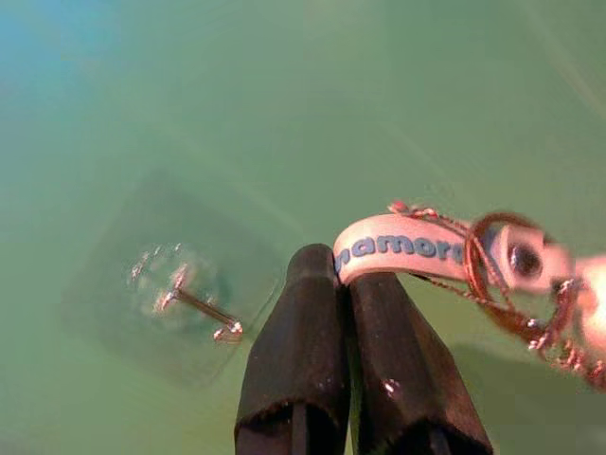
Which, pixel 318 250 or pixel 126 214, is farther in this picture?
pixel 126 214

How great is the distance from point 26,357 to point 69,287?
26 mm

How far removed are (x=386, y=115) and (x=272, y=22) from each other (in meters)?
0.052

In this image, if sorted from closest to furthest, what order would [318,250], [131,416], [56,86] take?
[318,250], [56,86], [131,416]

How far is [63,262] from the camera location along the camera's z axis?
121mm

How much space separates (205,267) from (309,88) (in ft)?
0.235

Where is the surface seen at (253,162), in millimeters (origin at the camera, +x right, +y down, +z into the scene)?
(-18, -23, 132)

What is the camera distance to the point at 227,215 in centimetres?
13.3

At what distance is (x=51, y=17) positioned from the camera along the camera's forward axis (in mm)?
108

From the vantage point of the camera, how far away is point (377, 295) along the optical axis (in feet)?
0.234

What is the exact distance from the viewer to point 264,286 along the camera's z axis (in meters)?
0.140

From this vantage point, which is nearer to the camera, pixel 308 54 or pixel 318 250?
pixel 318 250

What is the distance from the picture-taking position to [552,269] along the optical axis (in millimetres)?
89

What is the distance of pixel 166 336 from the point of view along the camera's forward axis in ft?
0.439

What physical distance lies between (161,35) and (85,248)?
2.78 inches

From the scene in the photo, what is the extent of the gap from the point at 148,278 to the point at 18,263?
0.037 m

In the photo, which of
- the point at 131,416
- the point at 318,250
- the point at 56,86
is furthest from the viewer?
the point at 131,416

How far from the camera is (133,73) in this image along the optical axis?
0.117 m

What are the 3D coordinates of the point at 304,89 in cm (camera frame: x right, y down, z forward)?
(0.0, -4.8, 13.3)

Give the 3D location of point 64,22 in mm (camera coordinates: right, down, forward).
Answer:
(-69, -59, 110)

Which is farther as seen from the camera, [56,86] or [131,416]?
[131,416]

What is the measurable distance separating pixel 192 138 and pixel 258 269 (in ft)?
0.164

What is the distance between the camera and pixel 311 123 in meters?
0.135
